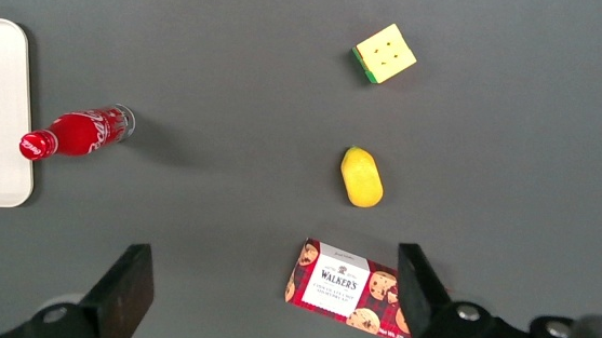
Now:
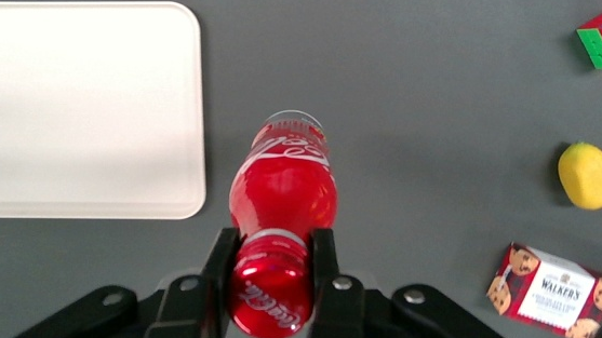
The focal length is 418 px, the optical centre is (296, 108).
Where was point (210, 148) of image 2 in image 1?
hidden
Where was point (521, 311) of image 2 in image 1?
[304, 299]
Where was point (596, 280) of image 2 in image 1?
[371, 272]
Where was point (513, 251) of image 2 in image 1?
[305, 245]
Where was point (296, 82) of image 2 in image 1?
[110, 90]
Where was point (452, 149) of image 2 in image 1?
[248, 151]
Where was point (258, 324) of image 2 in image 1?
out of view
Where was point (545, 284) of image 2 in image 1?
[324, 274]
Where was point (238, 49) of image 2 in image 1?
[60, 60]
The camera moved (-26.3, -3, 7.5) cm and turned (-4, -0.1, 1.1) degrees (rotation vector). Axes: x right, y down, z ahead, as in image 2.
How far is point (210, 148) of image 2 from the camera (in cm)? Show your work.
Same point in image 1: hidden, so can't triangulate
Depth by eye ≈ 52.1 cm
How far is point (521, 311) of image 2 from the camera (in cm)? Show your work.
Same point in image 1: (304, 299)
Lens distortion: small
Without the rotation = (304, 299) rotated by (4, 0.1, -1.1) degrees = (308, 265)
Parallax in x = 308 − 521 = -213 px
Pixels from centre = 308 − 296 = 12 px
Depth = (focal length × move right − pixels from centre × move ahead) / parallax = (418 × (-26.3) − 12 × 7.5) / (-213) = (-10993.4 − 90) / (-213) = -11083.4 / (-213) = 52.0 cm
